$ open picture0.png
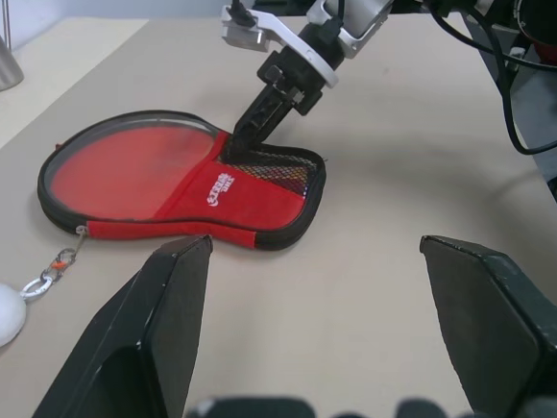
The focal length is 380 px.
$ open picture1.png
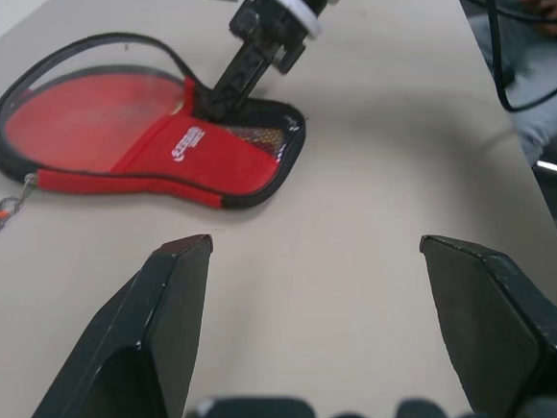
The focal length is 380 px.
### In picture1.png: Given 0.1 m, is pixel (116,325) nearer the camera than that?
yes

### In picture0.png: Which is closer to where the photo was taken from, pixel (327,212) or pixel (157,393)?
pixel (157,393)

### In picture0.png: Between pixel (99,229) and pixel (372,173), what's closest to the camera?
pixel (99,229)

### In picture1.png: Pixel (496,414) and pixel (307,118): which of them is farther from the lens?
pixel (307,118)

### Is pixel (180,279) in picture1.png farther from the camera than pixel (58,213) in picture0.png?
no

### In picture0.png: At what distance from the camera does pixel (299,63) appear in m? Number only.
0.307

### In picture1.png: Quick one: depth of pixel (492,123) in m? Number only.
0.348

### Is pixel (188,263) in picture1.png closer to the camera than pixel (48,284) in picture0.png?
yes

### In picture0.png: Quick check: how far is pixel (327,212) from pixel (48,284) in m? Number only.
0.226

